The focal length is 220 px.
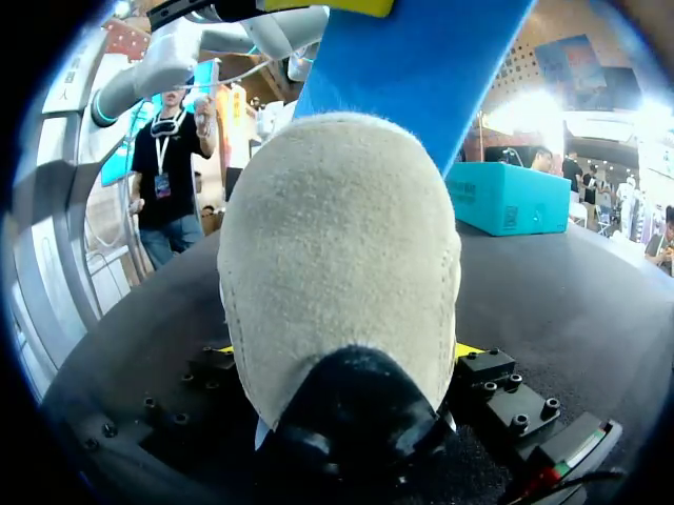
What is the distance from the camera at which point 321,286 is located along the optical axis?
5.0 cm

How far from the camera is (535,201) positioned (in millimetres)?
335

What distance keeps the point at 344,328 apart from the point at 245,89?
6.48 metres

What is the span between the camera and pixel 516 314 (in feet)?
0.51

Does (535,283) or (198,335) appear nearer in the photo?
(198,335)

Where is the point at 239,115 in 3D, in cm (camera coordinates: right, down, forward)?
(-261.2, -334.2, 386.0)

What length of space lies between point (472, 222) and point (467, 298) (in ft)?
1.00

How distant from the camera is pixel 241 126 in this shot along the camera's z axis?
4.04m

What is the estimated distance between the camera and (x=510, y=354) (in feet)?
0.38

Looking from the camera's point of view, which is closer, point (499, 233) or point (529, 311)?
point (529, 311)

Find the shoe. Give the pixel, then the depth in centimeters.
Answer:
(342, 254), 5.0 centimeters

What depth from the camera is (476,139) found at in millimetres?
4735

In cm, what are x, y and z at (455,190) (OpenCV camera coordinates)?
(25.0, -16.5, 47.8)

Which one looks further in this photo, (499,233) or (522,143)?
(522,143)

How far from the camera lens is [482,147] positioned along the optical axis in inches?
183.29

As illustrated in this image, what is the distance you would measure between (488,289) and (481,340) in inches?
3.23

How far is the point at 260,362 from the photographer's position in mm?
52

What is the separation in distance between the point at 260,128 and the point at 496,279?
1435 millimetres
